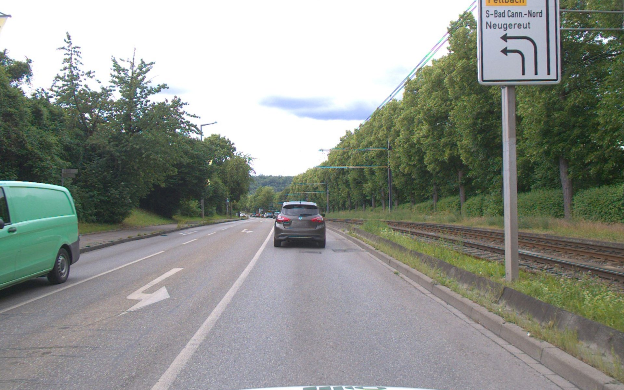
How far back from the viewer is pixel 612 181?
2607 centimetres

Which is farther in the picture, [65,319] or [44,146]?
[44,146]

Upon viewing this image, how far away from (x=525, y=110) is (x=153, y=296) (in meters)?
24.6

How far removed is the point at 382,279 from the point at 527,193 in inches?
922

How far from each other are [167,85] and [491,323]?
28.1 m

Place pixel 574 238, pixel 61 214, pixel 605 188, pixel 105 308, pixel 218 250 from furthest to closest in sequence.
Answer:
pixel 605 188
pixel 574 238
pixel 218 250
pixel 61 214
pixel 105 308

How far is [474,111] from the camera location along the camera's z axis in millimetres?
33015

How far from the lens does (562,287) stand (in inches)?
261

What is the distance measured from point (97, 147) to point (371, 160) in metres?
44.0

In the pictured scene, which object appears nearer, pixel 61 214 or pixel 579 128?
pixel 61 214

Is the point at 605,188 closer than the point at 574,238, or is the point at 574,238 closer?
the point at 574,238

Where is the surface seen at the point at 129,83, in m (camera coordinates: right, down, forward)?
(-11.12, -6.09, 31.05)

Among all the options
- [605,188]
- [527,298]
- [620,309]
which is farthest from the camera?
[605,188]

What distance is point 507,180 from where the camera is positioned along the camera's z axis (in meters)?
33.7

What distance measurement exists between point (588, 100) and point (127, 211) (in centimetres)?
2547

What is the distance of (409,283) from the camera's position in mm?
9806

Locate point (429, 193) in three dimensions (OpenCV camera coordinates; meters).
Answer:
(11.54, 0.12, 54.04)

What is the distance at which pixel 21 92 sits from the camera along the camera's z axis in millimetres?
27306

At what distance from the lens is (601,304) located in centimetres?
557

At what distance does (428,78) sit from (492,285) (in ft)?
118

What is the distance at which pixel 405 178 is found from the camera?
5780 cm

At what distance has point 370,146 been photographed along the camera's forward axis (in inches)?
2812

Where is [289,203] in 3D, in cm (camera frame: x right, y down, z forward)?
(-93, 38, 1764)
